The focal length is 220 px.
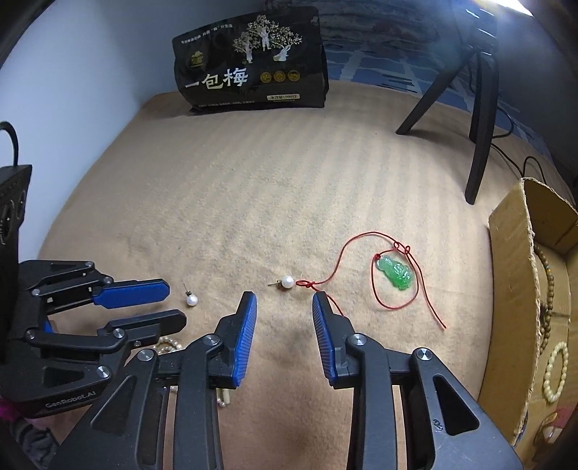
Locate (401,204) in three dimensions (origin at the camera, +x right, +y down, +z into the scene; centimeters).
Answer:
(10.1, -3.1, 17.3)

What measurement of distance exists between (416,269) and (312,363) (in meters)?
0.099

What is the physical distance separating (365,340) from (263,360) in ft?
0.267

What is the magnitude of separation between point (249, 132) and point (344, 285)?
0.224m

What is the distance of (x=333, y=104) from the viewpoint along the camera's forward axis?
27.2 cm

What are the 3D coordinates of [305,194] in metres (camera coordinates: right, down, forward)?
(0.018, -0.040, 0.193)

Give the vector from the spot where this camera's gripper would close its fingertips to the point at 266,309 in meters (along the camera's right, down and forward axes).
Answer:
(-0.014, 0.011, 0.019)

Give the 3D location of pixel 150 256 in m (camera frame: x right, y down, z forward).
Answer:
(-0.131, 0.016, 0.189)

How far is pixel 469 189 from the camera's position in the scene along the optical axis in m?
0.163

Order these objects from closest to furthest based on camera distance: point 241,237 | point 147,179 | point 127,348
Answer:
point 127,348 < point 241,237 < point 147,179

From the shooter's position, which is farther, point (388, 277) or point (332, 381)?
point (388, 277)

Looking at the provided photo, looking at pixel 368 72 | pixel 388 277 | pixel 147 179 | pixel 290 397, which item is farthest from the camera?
pixel 368 72

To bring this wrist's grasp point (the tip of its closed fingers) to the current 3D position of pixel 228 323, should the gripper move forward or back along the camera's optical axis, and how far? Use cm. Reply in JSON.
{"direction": "back", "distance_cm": 3.6}

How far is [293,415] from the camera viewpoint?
108 millimetres

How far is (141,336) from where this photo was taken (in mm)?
99

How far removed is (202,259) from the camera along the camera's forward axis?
17.7 cm

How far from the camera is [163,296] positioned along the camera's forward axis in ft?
0.477

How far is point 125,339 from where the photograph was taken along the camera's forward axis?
8.6 cm

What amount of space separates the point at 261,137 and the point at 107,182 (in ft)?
0.912

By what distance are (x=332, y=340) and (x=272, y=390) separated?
2.98 inches

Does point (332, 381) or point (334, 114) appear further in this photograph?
point (334, 114)

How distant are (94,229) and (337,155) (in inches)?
13.11

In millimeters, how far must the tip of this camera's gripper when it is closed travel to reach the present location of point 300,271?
34

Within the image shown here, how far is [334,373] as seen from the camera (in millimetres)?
64

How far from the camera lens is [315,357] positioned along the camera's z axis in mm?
126

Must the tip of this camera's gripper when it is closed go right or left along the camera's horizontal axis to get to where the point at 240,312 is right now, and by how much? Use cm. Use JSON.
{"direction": "left", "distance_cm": 2.3}

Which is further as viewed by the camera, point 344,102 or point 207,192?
point 344,102
